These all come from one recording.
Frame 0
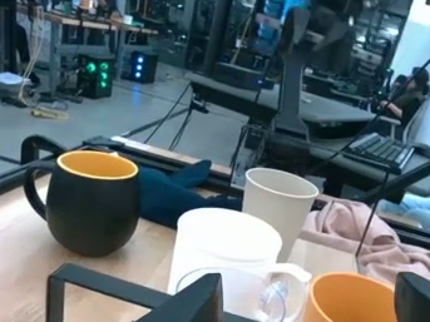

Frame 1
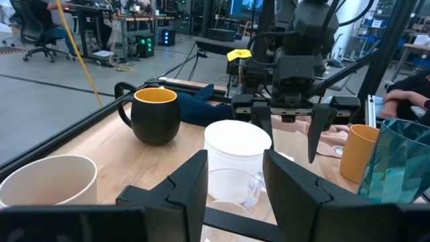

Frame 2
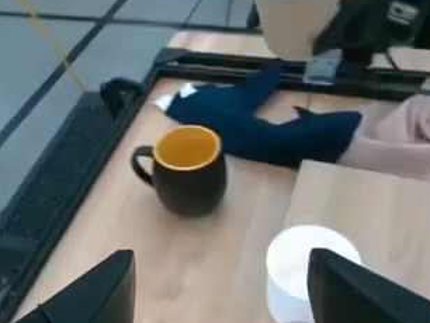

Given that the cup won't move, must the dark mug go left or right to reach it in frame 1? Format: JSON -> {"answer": "right"}
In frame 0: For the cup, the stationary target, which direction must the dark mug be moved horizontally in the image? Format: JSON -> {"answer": "right"}
